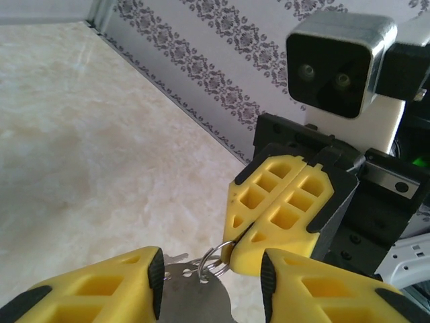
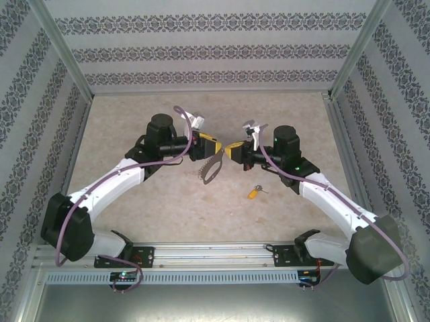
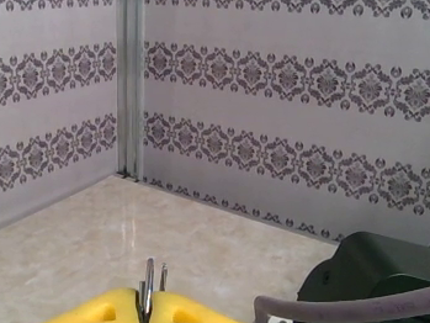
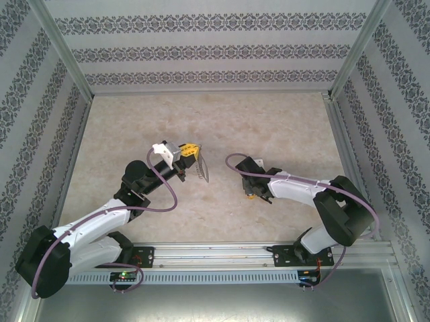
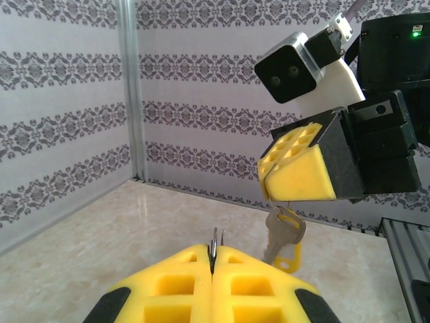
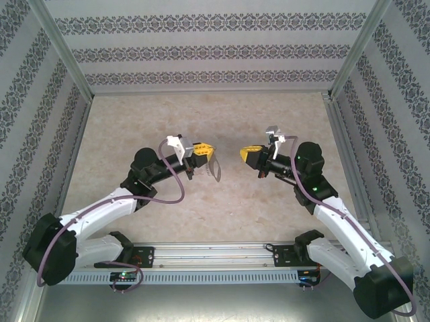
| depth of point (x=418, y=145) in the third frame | 70.6 centimetres. |
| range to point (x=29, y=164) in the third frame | 74.2 centimetres. |
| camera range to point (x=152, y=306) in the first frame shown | 7.9 centimetres. |
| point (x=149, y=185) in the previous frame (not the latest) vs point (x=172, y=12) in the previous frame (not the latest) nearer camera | Point (x=172, y=12) in the previous frame (not the latest). |
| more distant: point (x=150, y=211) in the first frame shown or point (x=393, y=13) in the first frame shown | Point (x=393, y=13) in the first frame shown. |
